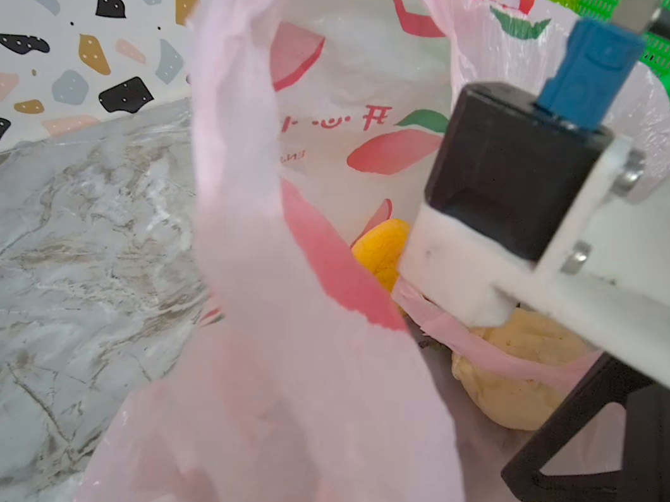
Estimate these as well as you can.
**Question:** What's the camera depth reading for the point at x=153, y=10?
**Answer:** 0.555 m

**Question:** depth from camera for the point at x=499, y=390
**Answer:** 0.238 m

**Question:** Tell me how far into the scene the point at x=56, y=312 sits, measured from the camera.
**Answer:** 0.360 m

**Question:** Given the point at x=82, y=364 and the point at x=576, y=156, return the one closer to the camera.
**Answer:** the point at x=576, y=156

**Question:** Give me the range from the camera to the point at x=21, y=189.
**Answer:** 0.474 m

